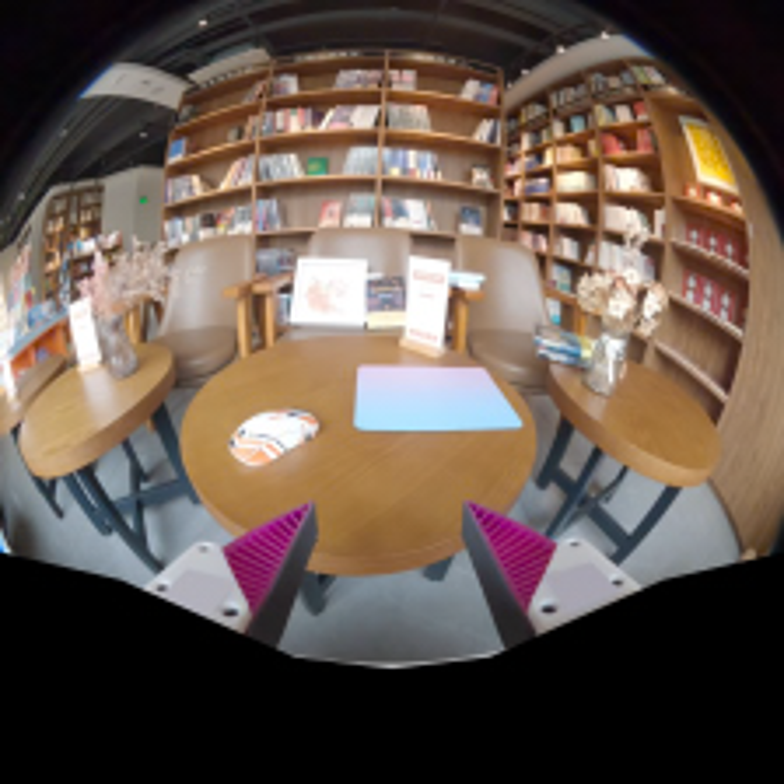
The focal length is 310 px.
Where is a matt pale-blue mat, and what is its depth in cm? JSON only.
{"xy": [435, 400], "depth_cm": 51.3}
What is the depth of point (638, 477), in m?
0.996
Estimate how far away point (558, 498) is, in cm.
95.5
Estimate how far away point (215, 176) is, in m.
1.643
